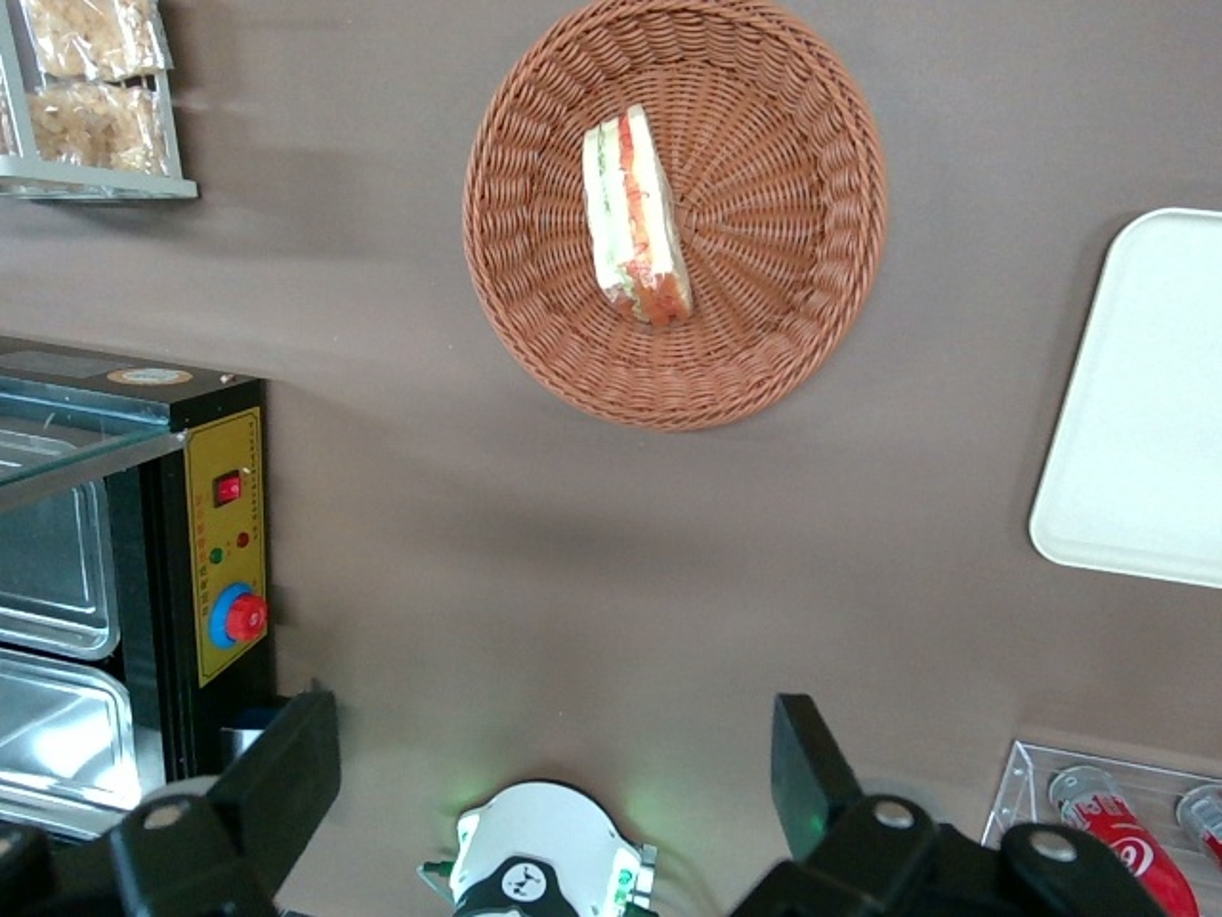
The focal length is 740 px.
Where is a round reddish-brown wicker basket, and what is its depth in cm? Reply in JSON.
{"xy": [764, 344], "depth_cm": 55.5}
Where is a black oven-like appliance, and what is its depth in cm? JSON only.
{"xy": [115, 554], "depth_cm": 58.5}
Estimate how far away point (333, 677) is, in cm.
74.0
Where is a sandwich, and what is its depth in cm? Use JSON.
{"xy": [634, 216], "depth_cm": 46.8}
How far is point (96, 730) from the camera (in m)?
0.666
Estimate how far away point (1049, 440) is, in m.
0.558
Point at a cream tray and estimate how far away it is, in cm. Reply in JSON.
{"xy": [1156, 421], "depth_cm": 54.1}
